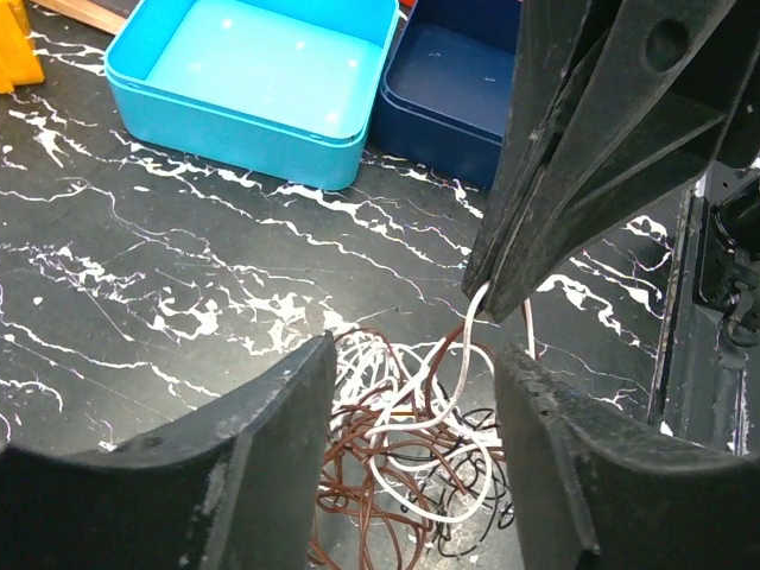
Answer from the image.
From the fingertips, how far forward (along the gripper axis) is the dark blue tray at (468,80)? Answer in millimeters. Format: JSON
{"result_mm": 395}

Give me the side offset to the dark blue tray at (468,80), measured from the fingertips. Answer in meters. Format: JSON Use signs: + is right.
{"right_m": 0.050}

